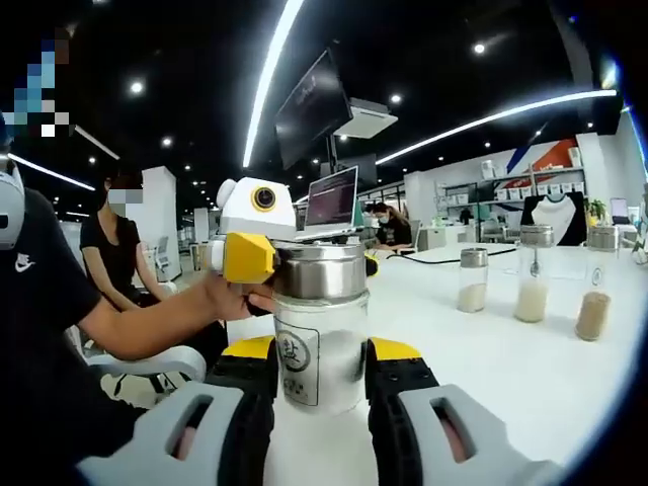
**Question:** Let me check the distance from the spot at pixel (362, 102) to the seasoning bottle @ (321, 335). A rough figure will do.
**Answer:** Roughly 328 centimetres in a straight line.

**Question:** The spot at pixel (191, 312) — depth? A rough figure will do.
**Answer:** I'd estimate 21 centimetres.

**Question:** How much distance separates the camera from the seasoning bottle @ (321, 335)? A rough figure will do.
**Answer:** Roughly 8 centimetres.

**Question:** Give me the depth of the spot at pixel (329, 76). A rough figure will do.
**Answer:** Close to 61 centimetres.

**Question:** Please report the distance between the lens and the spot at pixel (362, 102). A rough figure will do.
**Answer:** It's about 257 centimetres away.

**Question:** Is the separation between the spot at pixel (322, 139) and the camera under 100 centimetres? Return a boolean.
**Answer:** true

